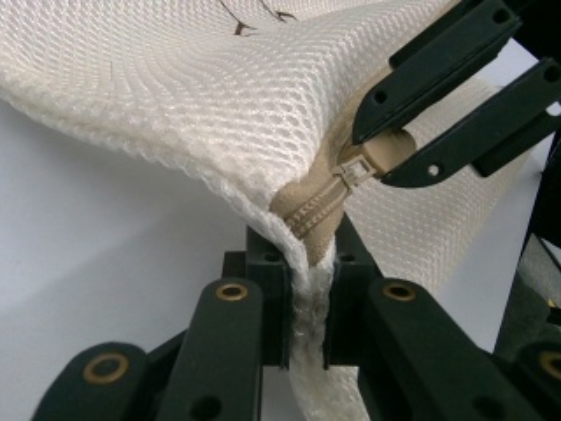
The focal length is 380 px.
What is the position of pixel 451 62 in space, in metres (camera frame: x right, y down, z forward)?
(0.037, -0.032, 0.085)

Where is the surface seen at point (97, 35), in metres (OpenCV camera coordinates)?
(-0.064, -0.061, 0.127)

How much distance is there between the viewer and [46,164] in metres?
0.117

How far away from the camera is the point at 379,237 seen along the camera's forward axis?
0.160 meters

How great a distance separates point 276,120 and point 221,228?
0.052 metres

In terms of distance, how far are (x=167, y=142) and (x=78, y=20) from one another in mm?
81

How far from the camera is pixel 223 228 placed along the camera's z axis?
0.129 meters

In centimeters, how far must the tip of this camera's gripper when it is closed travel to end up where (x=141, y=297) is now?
4.9

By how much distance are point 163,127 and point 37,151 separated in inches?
2.45

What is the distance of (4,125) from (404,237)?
156 mm

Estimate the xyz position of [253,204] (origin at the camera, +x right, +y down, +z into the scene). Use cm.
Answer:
(-0.6, -0.1, 7.8)

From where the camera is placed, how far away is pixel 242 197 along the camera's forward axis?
78mm

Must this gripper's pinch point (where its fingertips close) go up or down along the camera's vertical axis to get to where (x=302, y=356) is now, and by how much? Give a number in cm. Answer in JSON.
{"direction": "down", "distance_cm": 2.5}

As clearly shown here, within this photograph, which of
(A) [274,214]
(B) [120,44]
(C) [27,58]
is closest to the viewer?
(A) [274,214]

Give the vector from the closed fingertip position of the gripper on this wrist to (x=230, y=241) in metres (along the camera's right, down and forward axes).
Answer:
(-0.019, 0.004, 0.014)

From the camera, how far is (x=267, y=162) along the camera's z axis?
0.265 feet

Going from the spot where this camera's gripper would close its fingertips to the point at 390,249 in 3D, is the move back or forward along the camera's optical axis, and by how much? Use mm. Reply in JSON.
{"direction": "forward", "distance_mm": 47}

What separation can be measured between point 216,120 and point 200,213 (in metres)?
0.050

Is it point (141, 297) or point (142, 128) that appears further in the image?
point (141, 297)

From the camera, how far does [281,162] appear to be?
0.268 feet

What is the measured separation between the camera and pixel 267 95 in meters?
0.092

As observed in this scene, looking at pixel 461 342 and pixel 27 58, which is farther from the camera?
pixel 27 58

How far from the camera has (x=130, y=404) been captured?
45 millimetres

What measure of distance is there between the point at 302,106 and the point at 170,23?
0.345 feet

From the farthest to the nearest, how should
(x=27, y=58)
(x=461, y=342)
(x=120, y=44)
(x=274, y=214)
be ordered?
(x=120, y=44)
(x=27, y=58)
(x=274, y=214)
(x=461, y=342)

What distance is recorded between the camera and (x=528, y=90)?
0.265ft

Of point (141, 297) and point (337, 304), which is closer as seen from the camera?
point (337, 304)
